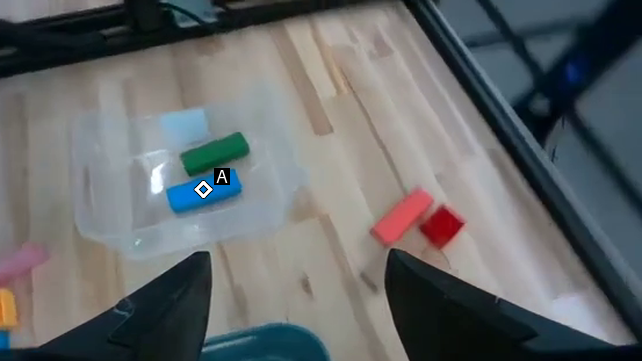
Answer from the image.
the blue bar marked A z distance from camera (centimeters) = 39.6
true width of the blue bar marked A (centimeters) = 3.1
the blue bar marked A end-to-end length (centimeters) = 7.7
